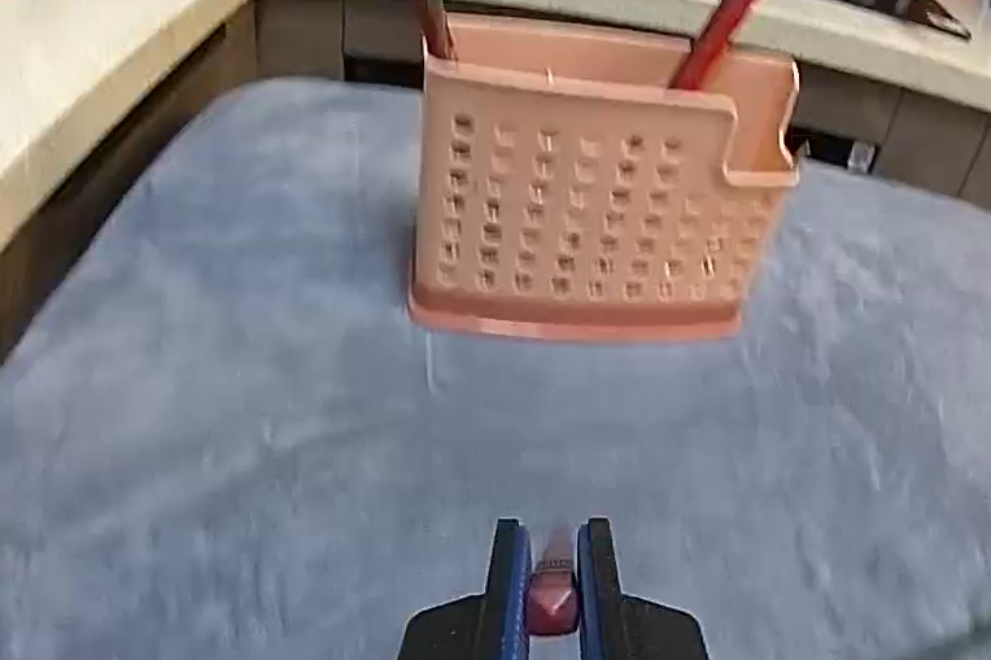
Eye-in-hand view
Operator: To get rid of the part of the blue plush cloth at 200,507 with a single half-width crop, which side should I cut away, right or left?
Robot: left
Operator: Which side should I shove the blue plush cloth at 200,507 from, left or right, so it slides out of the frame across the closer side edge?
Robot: right
